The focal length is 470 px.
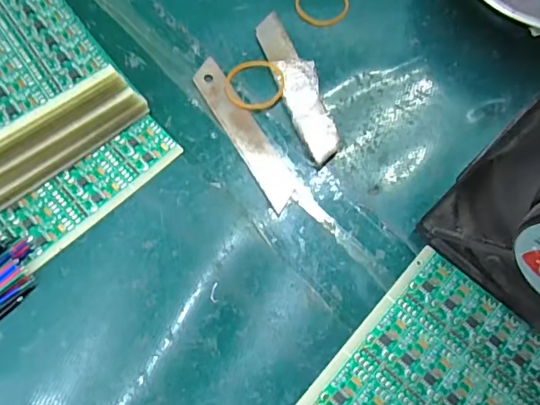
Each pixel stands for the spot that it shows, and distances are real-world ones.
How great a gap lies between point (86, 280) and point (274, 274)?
90 mm

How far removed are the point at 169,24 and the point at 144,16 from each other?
0.67 inches

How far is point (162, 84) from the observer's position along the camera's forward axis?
0.856ft

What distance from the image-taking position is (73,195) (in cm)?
23.4

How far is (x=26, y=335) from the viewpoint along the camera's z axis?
210 mm

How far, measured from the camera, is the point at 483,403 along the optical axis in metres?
0.202

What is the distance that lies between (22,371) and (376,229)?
177 mm

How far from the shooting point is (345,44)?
277 millimetres

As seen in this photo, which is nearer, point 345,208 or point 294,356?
point 294,356

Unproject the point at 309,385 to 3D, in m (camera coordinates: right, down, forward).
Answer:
(0.017, 0.081, 0.206)

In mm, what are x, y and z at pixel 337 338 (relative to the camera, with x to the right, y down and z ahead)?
(31, 62, 213)

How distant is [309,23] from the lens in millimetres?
279

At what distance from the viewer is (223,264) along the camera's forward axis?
223 mm

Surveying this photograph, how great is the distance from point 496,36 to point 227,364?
0.238 metres

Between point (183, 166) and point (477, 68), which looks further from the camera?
point (477, 68)

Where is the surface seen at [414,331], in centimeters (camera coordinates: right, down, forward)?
(6.5, 5.8, 21.3)

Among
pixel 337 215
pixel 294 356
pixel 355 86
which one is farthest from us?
pixel 355 86

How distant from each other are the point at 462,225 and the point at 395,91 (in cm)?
9.2

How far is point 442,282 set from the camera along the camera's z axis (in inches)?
8.66

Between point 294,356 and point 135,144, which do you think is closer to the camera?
point 294,356

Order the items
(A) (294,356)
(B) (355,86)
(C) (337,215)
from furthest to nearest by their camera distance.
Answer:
(B) (355,86) > (C) (337,215) > (A) (294,356)

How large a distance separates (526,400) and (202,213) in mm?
167

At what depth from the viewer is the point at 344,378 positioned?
0.677ft
